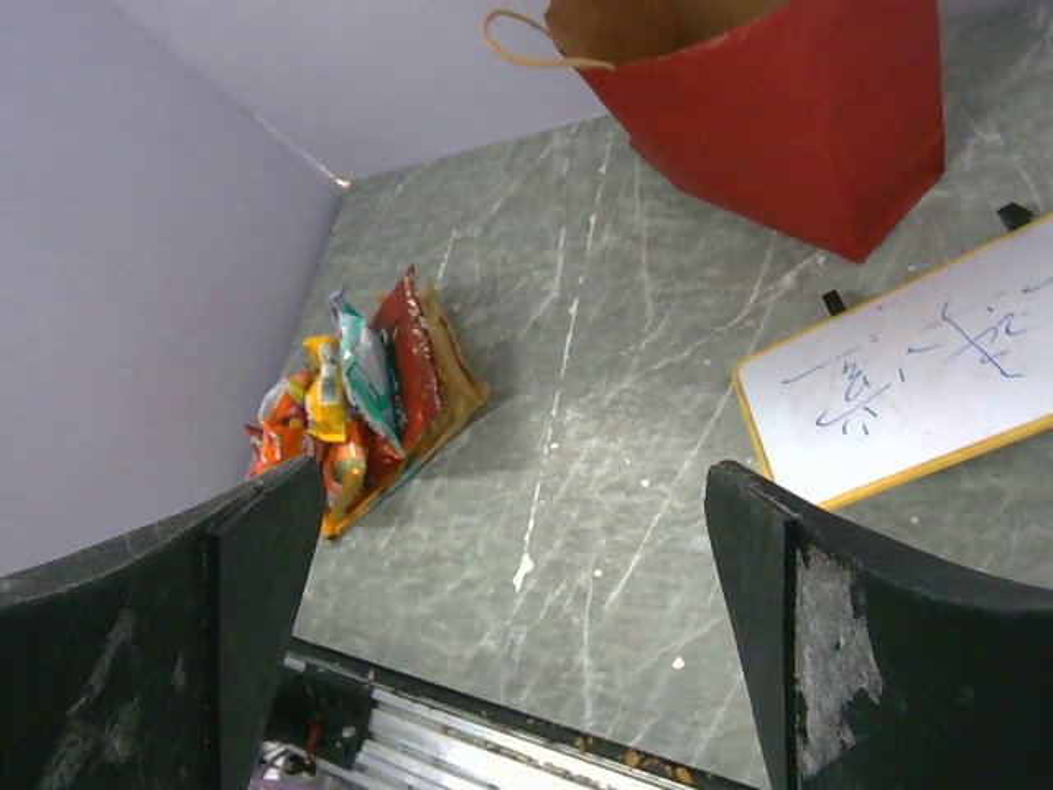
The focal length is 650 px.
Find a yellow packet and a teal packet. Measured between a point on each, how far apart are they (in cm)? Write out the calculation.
Yellow packet: pixel (326, 404), depth ≈ 71.5 cm
Teal packet: pixel (367, 371), depth ≈ 68.9 cm
Offset across the image ≈ 6.4 cm
Depth offset = 71.5 − 68.9 = 2.6 cm
Straight-line distance = √(offset across the image² + depth offset²) = √(6.4² + 2.6²) = 6.9 cm
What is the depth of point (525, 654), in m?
0.610
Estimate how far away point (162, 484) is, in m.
0.871
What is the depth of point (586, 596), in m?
0.601
